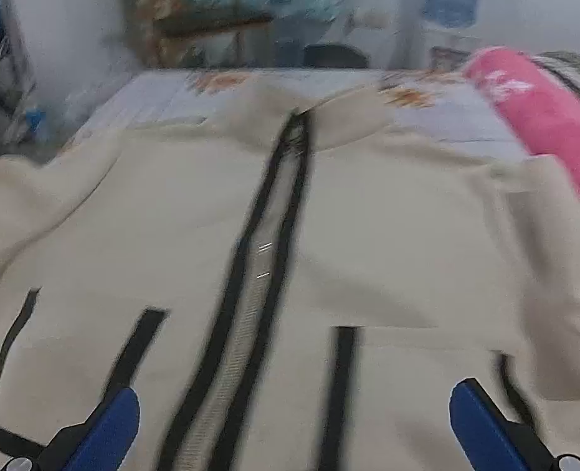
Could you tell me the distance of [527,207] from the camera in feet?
0.96

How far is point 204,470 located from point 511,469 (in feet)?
0.48

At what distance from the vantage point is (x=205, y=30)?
3.713 ft

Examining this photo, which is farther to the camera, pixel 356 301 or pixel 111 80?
pixel 111 80

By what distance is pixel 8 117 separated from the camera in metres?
1.52

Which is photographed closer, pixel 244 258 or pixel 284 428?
pixel 284 428

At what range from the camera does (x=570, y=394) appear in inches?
6.90

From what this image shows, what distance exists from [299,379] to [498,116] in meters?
0.47

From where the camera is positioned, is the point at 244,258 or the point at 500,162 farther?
the point at 500,162

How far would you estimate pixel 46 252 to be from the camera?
0.27 metres

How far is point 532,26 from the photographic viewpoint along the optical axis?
146.5 cm

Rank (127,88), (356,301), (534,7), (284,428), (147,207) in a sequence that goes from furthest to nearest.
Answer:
(534,7)
(127,88)
(147,207)
(356,301)
(284,428)

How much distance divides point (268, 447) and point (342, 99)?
33.1 centimetres

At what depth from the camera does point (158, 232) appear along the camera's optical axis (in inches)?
11.19

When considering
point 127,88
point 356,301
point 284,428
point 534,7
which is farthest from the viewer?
point 534,7

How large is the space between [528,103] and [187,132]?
488 millimetres

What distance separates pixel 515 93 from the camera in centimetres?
51.5

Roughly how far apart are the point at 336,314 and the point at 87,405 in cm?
16.2

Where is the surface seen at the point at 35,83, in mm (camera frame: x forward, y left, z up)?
(1399, 1174, 751)

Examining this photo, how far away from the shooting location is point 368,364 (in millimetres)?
207

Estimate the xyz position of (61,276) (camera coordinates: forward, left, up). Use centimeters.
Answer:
(25.2, 17.2, -2.6)

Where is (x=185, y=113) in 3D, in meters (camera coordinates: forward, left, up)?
(0.475, 0.135, 0.163)

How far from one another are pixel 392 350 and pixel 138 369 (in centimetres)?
15.0
